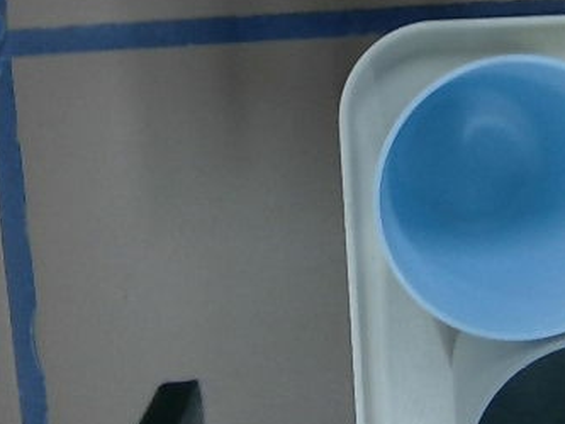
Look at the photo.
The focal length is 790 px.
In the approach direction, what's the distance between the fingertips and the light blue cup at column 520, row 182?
5.0 in.
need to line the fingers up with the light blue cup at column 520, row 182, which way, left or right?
I'd say right.
